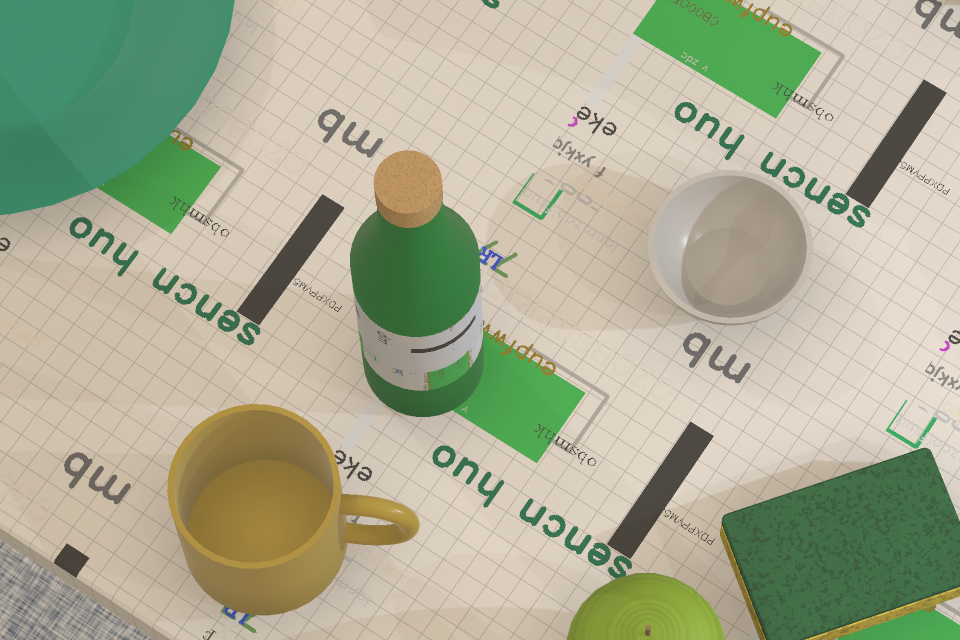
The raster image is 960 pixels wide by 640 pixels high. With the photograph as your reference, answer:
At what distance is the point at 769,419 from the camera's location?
1870 mm

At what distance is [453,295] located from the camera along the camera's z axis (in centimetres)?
174.0

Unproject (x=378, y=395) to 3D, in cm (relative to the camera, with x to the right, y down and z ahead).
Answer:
(-5.0, 3.7, 187.2)

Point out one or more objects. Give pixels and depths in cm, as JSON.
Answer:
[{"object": "bowl", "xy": [730, 247], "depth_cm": 189.7}, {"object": "mug", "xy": [269, 510], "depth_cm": 185.3}]

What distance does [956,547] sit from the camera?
1819mm

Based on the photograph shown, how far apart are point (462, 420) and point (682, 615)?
0.171 m

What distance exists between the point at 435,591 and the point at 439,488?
0.172ft

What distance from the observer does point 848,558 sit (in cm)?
181.8

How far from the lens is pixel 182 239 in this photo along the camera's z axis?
6.260 ft

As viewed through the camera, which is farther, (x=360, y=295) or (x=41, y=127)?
(x=41, y=127)

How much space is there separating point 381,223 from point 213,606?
0.250 m

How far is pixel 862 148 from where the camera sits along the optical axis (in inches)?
75.56

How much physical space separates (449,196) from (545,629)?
231 mm

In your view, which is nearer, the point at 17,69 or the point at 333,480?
the point at 333,480

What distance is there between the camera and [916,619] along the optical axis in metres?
1.833

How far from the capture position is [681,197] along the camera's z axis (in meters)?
1.883

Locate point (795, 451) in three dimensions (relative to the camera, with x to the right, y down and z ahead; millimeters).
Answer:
(155, 64, 1864)
